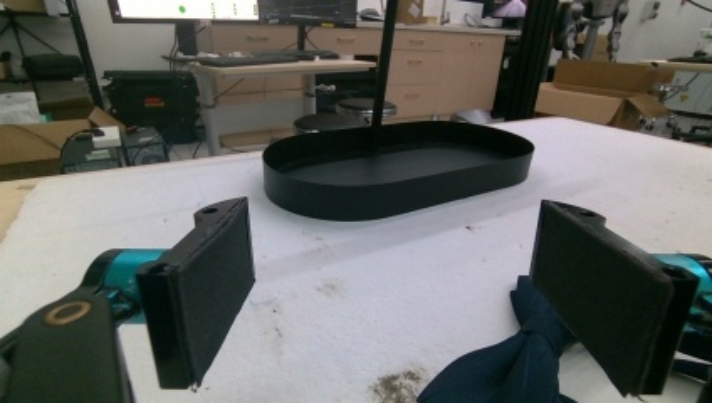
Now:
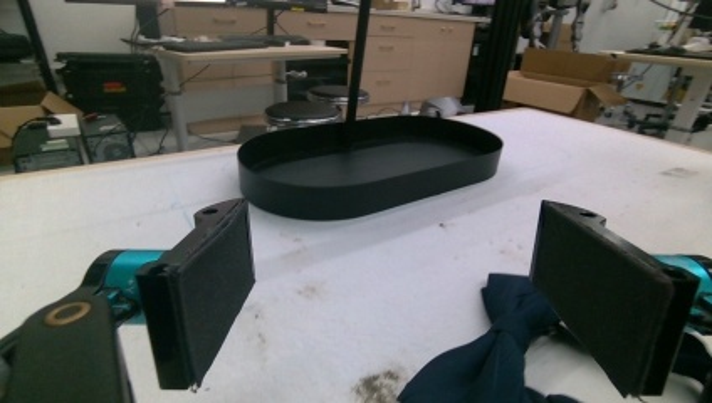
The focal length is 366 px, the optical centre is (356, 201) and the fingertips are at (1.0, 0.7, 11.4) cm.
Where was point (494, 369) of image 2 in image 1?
[524, 370]
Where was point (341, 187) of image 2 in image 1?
[365, 187]
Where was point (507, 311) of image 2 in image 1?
[538, 313]
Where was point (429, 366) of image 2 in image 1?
[452, 366]
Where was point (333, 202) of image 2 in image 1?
[356, 201]
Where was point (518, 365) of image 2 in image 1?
[550, 367]
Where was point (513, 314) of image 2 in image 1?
[544, 316]
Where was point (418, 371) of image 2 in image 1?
[441, 372]
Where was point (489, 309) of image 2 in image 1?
[518, 312]
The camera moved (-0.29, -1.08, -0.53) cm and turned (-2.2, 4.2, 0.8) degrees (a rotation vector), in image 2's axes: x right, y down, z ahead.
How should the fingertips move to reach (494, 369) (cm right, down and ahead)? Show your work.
Match in image 1: (524, 370)
Lens distortion: small
With the camera's turn undone = (524, 370) rotated by (2.2, -4.2, -0.8) degrees = (492, 346)
Parallax in y = 346 − 369 = -23 px
Pixels from centre = 346 − 201 = 145 px
Depth = (focal length × move down − pixels from centre × move ahead) ÷ parallax = (366 × (-1.08) − 145 × (-0.53)) ÷ (-23) = (-395.28 − (-76.85)) ÷ (-23) = -318.43 ÷ (-23) = 13.8 cm
Right of the camera = (x − centre x) × depth ÷ focal length = (494 − 356) × 13.8 ÷ 366 = 5.2 cm
Down from the camera = (y − centre y) × depth ÷ focal length = (369 − 201) × 13.8 ÷ 366 = 6.3 cm
Offset = (right, down, depth) − fingertips = (5.2, 6.3, 13.8) − (1.0, 0.7, 11.4) = (4.2, 5.6, 2.4) cm
Between the fingers? no
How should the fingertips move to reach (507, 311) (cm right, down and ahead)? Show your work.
Match in image 1: (538, 313)
Lens distortion: small
With the camera's turn undone = (538, 313) rotated by (2.2, -4.2, -0.8) degrees = (505, 292)
Parallax in y = 292 − 311 = -19 px
Pixels from centre = 292 − 201 = 91 px
Depth = (focal length × move down − pixels from centre × move ahead) ÷ parallax = (366 × (-1.08) − 91 × (-0.53)) ÷ (-19) = (-395.28 − (-48.23)) ÷ (-19) = -347.05 ÷ (-19) = 18.3 cm
Right of the camera = (x − centre x) × depth ÷ focal length = (507 − 356) × 18.3 ÷ 366 = 7.6 cm
Down from the camera = (y − centre y) × depth ÷ focal length = (311 − 201) × 18.3 ÷ 366 = 5.5 cm
Offset = (right, down, depth) − fingertips = (7.6, 5.5, 18.3) − (1.0, 0.7, 11.4) = (6.6, 4.8, 6.9) cm
Between the fingers? no
